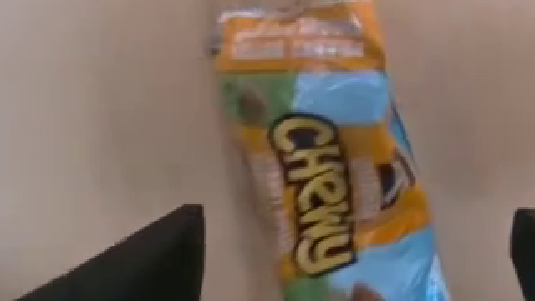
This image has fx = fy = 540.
sideways and vertical correction to aim the gripper at the bar at <340, 260> (cm)?
Answer:
0.5 centimetres to the left / 0.0 centimetres down
What depth does the camera see the bar at <340, 260> at?
1: 2.4 centimetres 2: 10.1 centimetres 3: 6.2 centimetres 4: 3.8 centimetres
Answer:
2
